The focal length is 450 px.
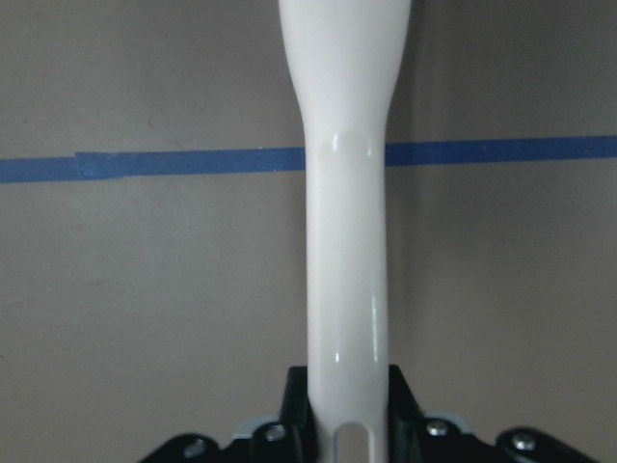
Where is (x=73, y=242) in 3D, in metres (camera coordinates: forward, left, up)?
(0.193, 0.104, -0.006)

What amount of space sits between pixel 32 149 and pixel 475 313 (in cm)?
21.0

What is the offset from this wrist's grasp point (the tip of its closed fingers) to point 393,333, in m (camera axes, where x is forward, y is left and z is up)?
(0.058, -0.028, 0.009)

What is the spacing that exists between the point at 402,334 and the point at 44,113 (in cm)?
18.4

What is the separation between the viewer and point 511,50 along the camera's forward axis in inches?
7.17

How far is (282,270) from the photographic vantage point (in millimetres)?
203

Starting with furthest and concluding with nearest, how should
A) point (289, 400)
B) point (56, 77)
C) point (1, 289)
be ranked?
point (1, 289), point (56, 77), point (289, 400)

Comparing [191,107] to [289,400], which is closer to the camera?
[289,400]

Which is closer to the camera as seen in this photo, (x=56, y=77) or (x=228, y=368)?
(x=56, y=77)

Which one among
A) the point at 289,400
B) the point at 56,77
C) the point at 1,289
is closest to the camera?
the point at 289,400

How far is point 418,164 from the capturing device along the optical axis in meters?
0.193

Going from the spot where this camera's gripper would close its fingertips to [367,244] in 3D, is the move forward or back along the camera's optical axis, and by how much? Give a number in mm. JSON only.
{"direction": "back", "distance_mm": 29}

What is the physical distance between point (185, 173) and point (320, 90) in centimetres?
8.0

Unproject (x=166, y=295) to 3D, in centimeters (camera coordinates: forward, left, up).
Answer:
(20.3, 6.8, -3.1)

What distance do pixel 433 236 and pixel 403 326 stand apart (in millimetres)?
47

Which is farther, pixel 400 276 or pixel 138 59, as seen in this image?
pixel 400 276

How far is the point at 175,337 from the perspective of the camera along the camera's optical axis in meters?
0.210

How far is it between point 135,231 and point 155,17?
8.7 centimetres

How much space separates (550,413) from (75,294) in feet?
0.814

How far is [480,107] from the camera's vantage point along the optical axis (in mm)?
188

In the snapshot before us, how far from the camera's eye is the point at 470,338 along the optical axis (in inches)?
8.72

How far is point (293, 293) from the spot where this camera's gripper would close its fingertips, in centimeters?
6.0

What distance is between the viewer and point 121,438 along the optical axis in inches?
8.86

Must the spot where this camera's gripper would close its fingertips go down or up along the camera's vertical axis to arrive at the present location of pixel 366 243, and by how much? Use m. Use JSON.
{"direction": "up", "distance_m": 0.056}

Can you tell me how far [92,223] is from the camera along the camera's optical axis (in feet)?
0.627

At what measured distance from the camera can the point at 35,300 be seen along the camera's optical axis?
0.200 m

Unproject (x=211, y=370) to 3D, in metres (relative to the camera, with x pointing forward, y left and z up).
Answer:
(0.217, 0.050, -0.069)
